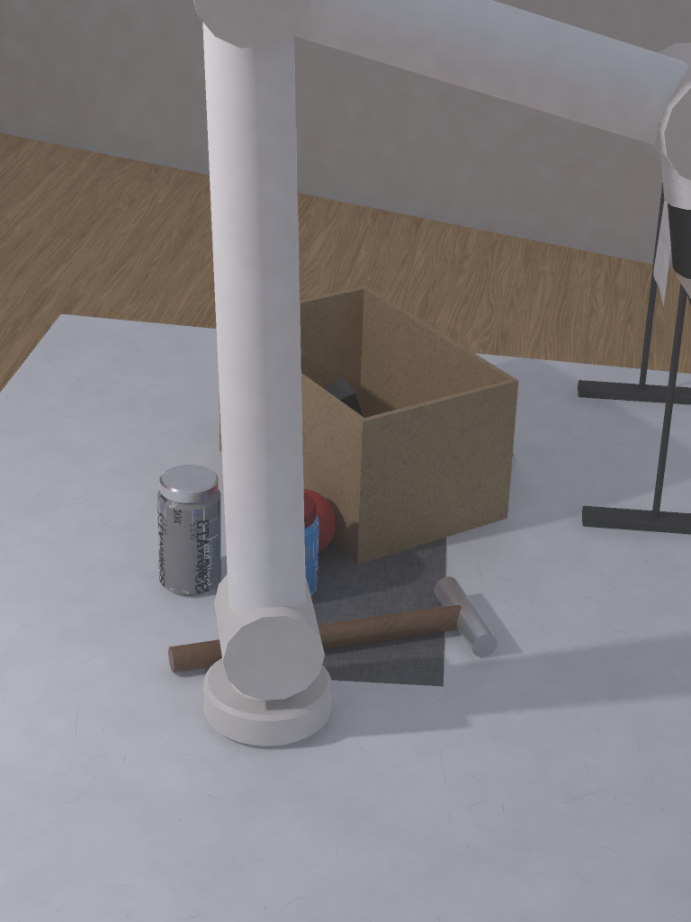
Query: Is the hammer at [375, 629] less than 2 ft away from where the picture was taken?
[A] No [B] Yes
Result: A
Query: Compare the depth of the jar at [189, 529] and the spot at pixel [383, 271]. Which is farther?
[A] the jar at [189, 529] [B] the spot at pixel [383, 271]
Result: B
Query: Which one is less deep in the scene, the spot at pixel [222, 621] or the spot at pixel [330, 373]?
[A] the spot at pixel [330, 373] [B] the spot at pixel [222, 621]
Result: B
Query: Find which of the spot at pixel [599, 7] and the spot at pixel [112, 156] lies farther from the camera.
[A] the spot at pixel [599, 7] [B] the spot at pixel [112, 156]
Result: B
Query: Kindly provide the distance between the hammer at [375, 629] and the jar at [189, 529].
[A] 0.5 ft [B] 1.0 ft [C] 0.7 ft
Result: C
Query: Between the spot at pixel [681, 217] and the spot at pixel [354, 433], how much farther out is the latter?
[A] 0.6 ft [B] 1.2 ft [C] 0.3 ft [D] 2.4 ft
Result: B
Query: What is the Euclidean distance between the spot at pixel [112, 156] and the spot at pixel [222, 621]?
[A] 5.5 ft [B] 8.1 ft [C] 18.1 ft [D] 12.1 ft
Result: D
